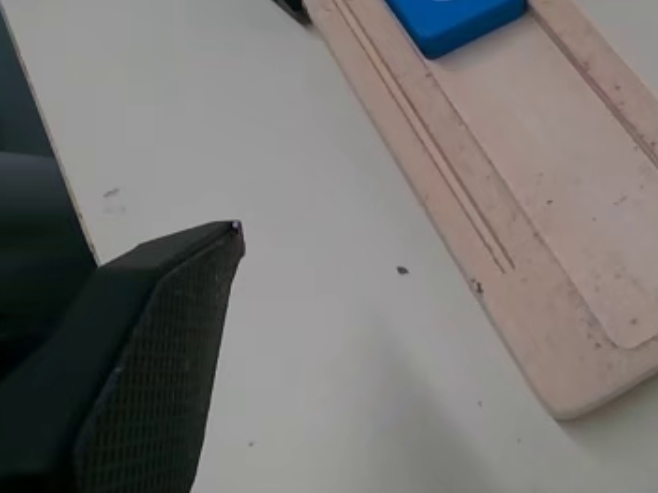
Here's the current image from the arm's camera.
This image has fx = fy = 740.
* **pixel (559, 194) distance from viewpoint:** 18.9 centimeters.
* **pixel (544, 409) distance from viewpoint:** 17.7 centimeters.
* **pixel (625, 283) distance from viewpoint:** 17.8 centimeters.
* **pixel (642, 0) distance from viewpoint:** 21.4 centimeters.
* **pixel (336, 34) distance from viewpoint:** 22.6 centimeters.
* **pixel (66, 328) distance from viewpoint:** 7.2 centimeters.
* **pixel (625, 334) depth from viewpoint:** 17.5 centimeters.
